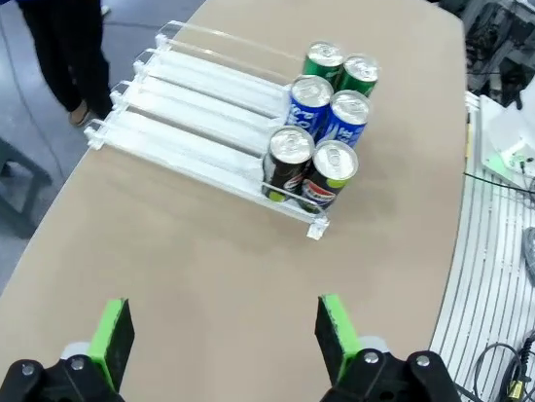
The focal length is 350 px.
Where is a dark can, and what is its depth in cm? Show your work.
Position in the image: (333, 167)
Endpoints: (309, 170), (345, 185)
Apparent size = √((345 − 309)² + (185 − 170)²) = 39 px
Actual size ≈ 4.5 cm
Depth = focal length × actual size ÷ apparent size = 350 × 4.5 ÷ 39 = 40.4 cm
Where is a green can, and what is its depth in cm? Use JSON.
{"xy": [324, 60], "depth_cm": 42.7}
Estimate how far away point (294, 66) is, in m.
0.604
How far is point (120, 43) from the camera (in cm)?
185.4
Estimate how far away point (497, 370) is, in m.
0.496
